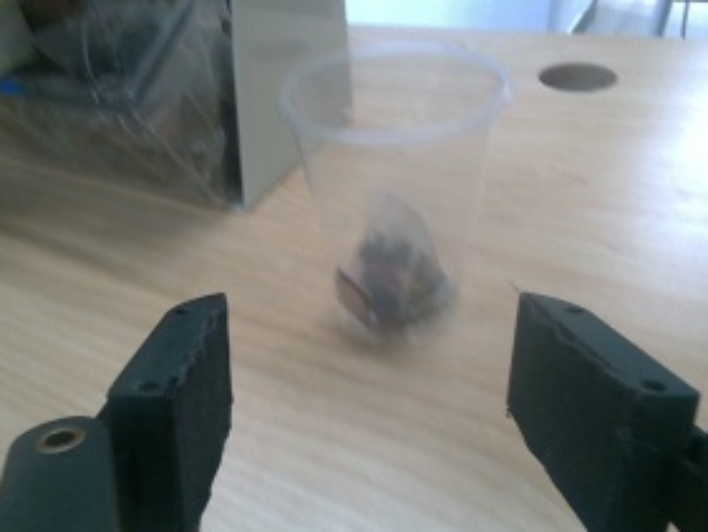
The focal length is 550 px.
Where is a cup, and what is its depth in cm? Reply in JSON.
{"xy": [389, 107], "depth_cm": 20.5}
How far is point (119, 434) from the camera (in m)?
0.070
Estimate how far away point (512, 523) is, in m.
0.161
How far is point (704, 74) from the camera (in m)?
0.355
